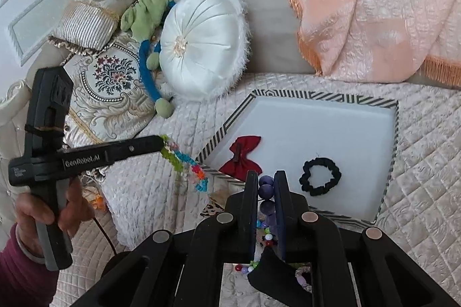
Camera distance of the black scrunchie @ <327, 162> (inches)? The depth of the black scrunchie @ <327, 162> is 12.1 inches.
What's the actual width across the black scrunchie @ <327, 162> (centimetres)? The width across the black scrunchie @ <327, 162> works out to 6.3 centimetres.
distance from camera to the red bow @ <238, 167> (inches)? From the lens, the red bow @ <238, 167> is about 14.1 inches away.
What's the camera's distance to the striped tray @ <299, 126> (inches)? The striped tray @ <299, 126> is at a depth of 15.8 inches.
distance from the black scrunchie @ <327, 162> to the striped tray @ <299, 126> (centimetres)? Going straight from the black scrunchie @ <327, 162> to the striped tray @ <299, 126> covers 11.3 centimetres.
